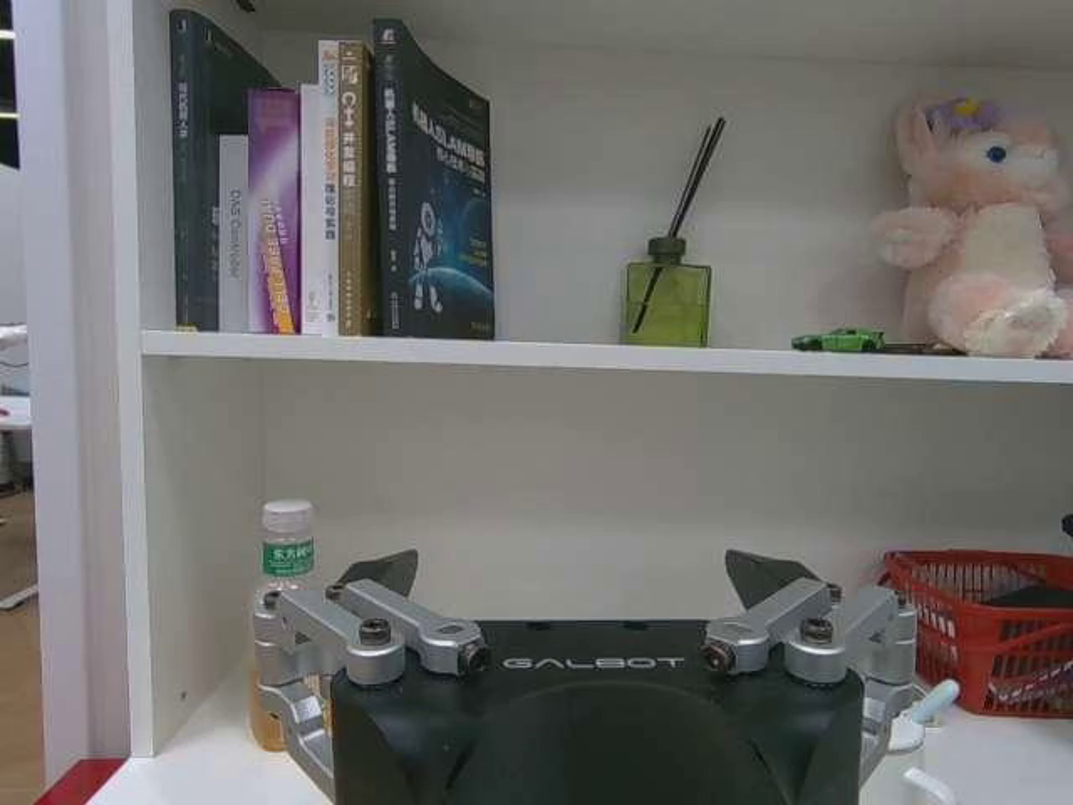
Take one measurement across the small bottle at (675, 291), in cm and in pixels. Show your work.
Physical size: about 8.9 cm
Opposite edges: (626, 289), (710, 293)
Size in pixels = sqrt((710 - 626)^2 + (293 - 289)^2) = 84 px
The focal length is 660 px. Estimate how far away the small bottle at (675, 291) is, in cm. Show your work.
Distance = focal length * physical size / size in pixels = 660 * 8.9 / 84 = 69.9 cm
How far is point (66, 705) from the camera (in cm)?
77.2
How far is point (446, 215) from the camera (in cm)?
62.4
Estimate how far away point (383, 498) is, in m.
0.76
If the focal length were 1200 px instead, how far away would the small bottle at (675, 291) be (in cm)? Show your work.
Distance = focal length * physical size / size in pixels = 1200 * 8.9 / 84 = 127.1 cm
